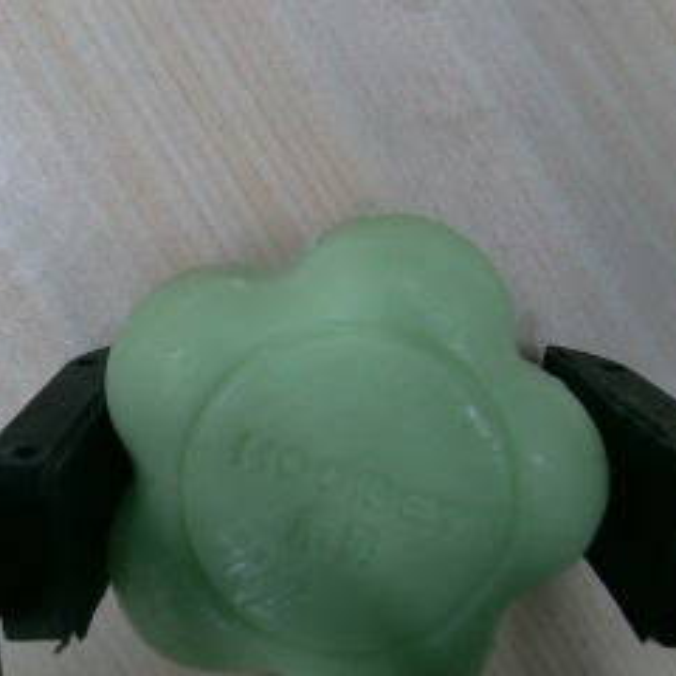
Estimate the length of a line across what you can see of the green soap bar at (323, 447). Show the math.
Actual size ≈ 5.4 cm
Edge pixels: (131, 450), (599, 443)
Size in pixels = √((599 - 131)² + (450 - 443)²) = 468 px
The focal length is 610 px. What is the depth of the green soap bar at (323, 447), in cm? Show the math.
Distance from the camera = focal length × actual size / size in pixels = 610 × 5.4 / 468 = 7.0 cm
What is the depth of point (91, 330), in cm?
10.2
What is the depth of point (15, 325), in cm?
10.2
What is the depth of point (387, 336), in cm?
6.4
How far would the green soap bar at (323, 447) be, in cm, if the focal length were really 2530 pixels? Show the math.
Distance from the camera = focal length × actual size / size in pixels = 2530 × 5.4 / 468 = 29.2 cm
